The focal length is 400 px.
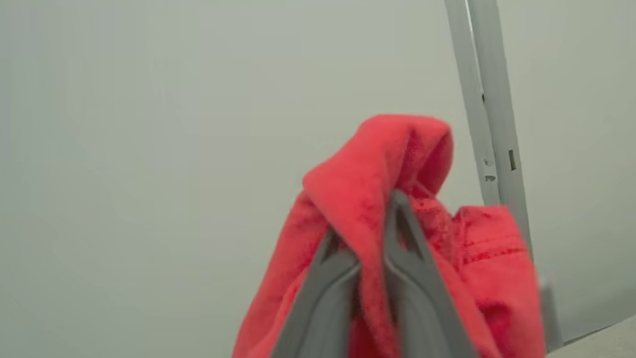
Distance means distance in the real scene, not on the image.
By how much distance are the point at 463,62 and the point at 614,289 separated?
21.18 inches

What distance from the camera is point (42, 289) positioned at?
1.834 ft

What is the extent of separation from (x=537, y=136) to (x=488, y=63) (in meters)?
0.15

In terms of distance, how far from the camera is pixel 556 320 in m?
0.67

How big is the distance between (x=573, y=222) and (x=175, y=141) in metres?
0.65

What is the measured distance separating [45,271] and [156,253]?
0.15 metres

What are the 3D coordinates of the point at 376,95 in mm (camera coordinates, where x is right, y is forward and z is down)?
(83, 547, -117)

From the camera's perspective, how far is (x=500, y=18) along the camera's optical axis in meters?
0.54

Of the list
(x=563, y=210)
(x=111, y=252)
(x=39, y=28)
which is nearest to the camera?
(x=39, y=28)

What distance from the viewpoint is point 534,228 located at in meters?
0.63

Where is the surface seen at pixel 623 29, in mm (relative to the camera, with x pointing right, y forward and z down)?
(479, 564, -236)

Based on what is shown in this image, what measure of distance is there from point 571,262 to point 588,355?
1.015 feet

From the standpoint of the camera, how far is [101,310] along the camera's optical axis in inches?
22.74

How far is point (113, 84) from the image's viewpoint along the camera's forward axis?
1.668ft

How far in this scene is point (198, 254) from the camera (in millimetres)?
574

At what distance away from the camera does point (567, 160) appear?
610 mm

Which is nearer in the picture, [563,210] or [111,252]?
[111,252]

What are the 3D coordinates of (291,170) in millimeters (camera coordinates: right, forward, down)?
(-36, 559, -12)

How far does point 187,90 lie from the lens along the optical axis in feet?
1.71

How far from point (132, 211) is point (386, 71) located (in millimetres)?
395

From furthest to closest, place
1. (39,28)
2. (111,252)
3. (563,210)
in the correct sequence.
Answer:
(563,210) → (111,252) → (39,28)

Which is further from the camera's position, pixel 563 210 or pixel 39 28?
pixel 563 210
